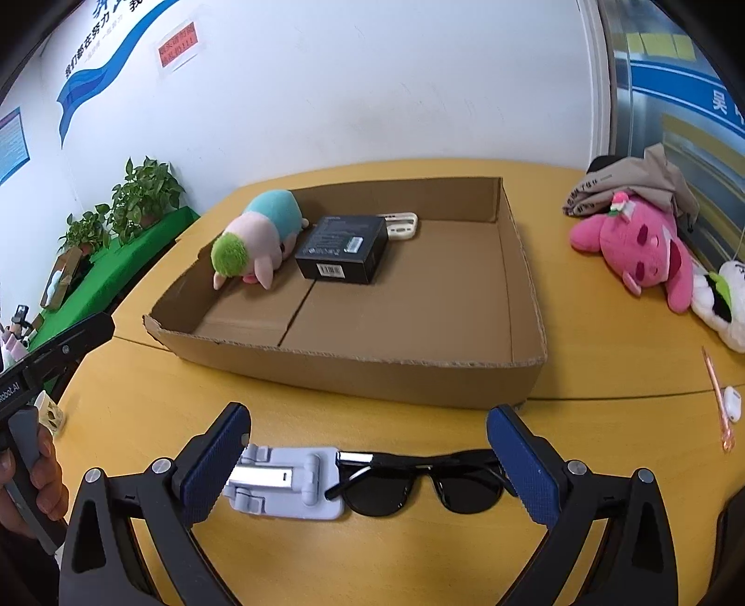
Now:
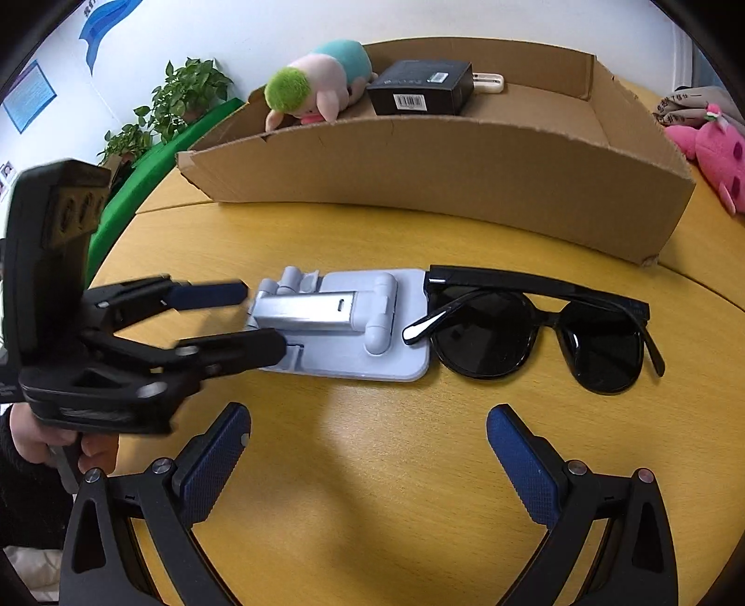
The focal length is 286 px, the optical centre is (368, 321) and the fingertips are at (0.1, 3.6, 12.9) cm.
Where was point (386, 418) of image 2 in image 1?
[319, 540]
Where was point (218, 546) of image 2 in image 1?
out of view
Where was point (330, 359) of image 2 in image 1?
[282, 507]
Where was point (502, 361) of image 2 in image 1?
[390, 505]
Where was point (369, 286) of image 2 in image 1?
[301, 462]
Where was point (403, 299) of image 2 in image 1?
[323, 470]
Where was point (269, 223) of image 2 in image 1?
[224, 391]
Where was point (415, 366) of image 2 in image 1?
[334, 511]
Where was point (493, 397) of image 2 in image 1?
[388, 524]
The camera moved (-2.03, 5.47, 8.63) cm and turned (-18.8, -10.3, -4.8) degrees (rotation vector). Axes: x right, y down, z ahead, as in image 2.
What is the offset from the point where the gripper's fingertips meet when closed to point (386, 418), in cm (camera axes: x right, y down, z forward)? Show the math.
Match in image 1: (319, 540)
Lens distortion: too large to triangulate
Depth by eye ≈ 13.4 cm
Right of the camera ≈ 0.9 cm
Down from the camera ≈ 4.7 cm
From the fingertips = (right, down, depth) - fingertips = (0.9, 4.7, 13.4) - (0.1, 3.6, 12.9) = (0.8, 1.1, 0.5) cm
Is that point where the fingertips would close? maybe
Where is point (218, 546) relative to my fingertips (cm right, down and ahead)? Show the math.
Match in image 1: out of view, so can't triangulate
Depth by eye ≈ 11.8 cm
Right of the camera ≈ -9.4 cm
Down from the camera ≈ 14.0 cm
From the fingertips = (right, down, depth) - fingertips = (-9.4, 14.0, 11.8) - (0.1, 3.6, 12.9) = (-9.5, 10.4, -1.1) cm
Is that point where the fingertips would close? no
